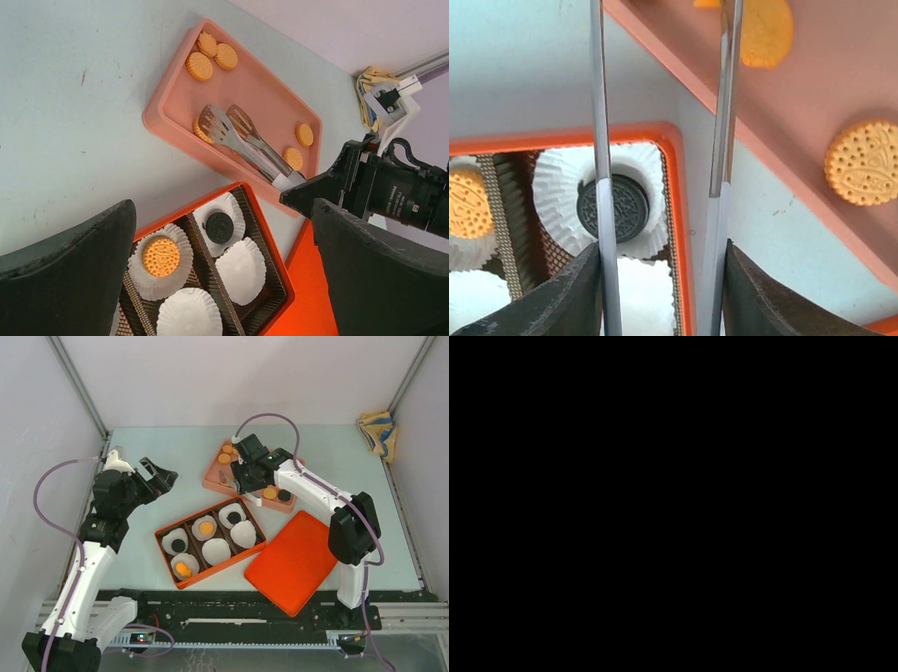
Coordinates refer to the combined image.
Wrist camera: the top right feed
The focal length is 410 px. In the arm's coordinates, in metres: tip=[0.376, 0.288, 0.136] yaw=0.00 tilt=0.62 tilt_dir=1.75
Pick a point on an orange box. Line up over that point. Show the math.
Orange box: at (454, 146)
Where the gripper would land: (680, 201)
Offset right in the picture ≈ -0.125 m
Offset up in the picture ≈ 0.028 m
Picture right, in the arm's axes = (cos(yaw), sin(yaw)) = (cos(0.00), sin(0.00)) = (1.000, 0.000)
Picture up, in the arm's axes = (-sin(yaw), cos(yaw)) = (0.000, 1.000)
Move = offset right · picture right + offset up · picture up = -0.125 · (1.000, 0.000) + 0.028 · (0.000, 1.000) = (-0.125, 0.028) m
Goal = tip + move = (0.376, 0.288) + (-0.125, 0.028) = (0.251, 0.316) m
Distance to move = √((-0.125)² + 0.028²) = 0.128 m
Lined up before the move (within 0.02 m)? 0.128 ≥ 0.02, so no
